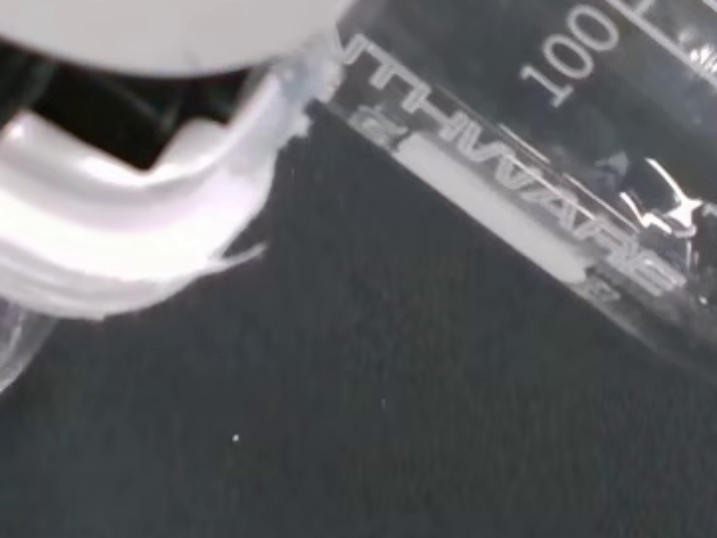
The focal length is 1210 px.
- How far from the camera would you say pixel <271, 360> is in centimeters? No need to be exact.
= 26
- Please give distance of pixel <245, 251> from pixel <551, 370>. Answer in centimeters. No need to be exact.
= 9
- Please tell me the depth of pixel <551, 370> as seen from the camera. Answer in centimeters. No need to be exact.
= 31
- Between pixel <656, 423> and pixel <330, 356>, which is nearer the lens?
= pixel <330, 356>
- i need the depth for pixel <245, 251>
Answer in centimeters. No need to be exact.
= 27
